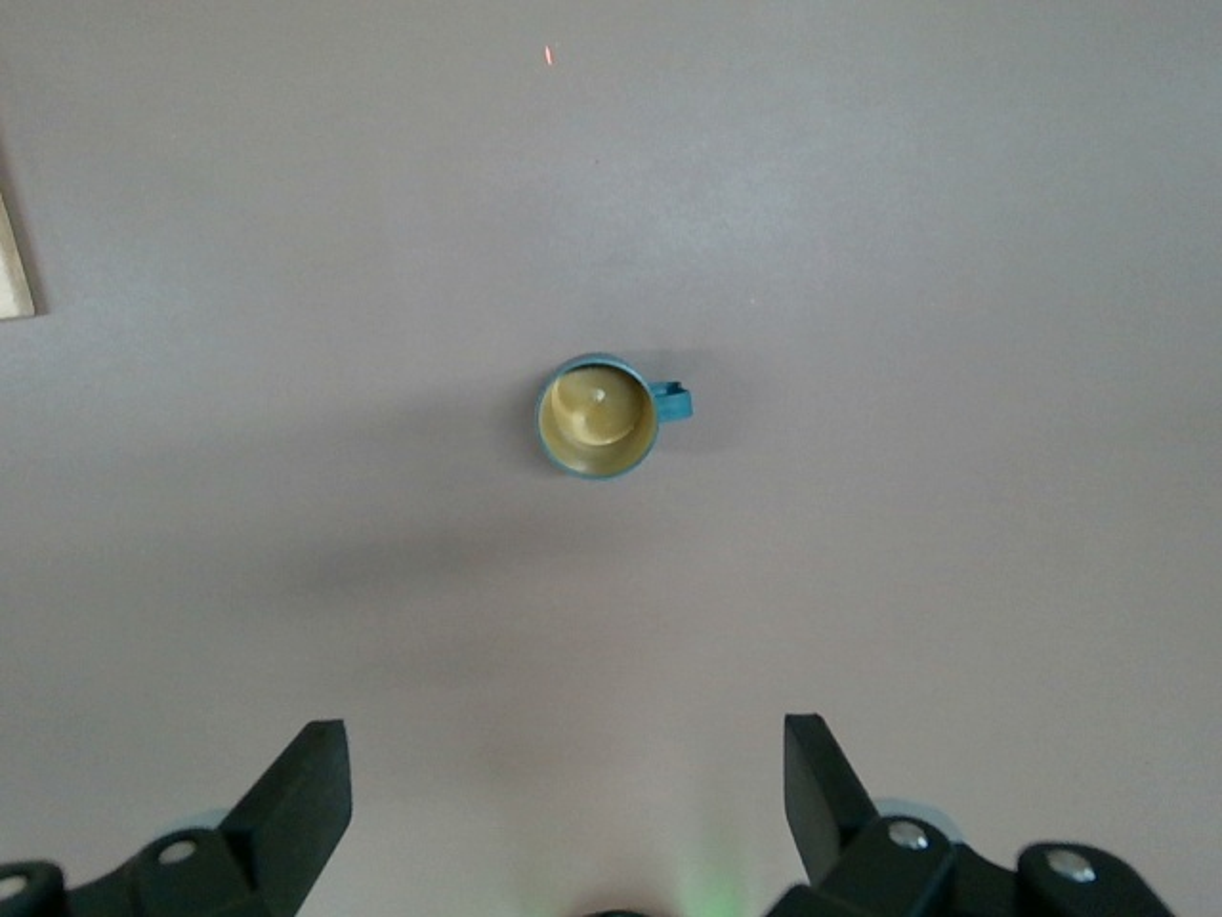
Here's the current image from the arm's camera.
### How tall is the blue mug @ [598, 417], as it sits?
Its top is 0.081 metres up.

